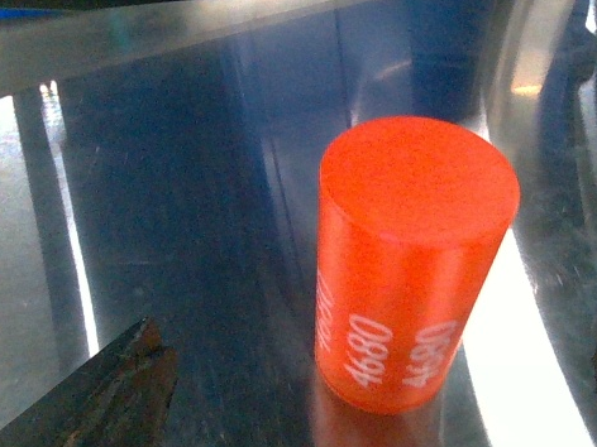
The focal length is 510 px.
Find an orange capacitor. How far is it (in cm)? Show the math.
Position in the image: (420, 197)
Endpoints: (319, 228), (477, 296)
Apparent size = sqrt((477 - 319)^2 + (296 - 228)^2) = 172 px
True size ≈ 4.2 cm
Distance from the camera = focal length * true size / apparent size = 510 * 4.2 / 172 = 12.5 cm
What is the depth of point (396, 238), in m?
0.11
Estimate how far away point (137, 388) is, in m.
0.08
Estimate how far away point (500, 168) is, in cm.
12.2
